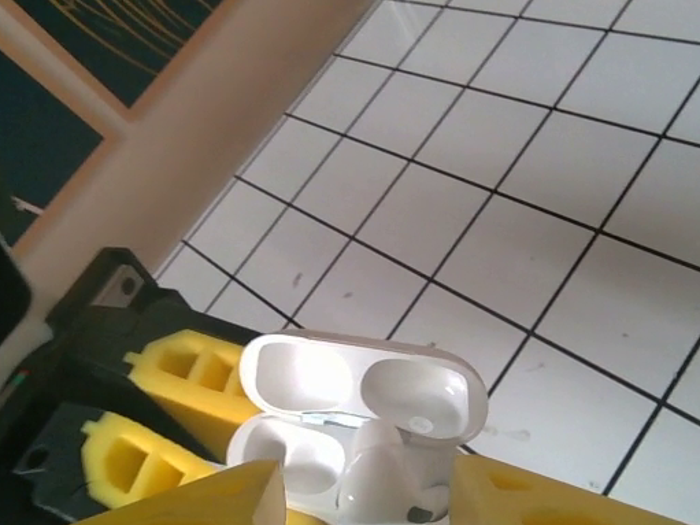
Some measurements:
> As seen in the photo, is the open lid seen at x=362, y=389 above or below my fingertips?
Above.
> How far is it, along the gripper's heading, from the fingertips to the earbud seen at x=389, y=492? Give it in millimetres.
15 mm.
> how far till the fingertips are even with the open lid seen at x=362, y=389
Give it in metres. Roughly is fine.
0.03 m.
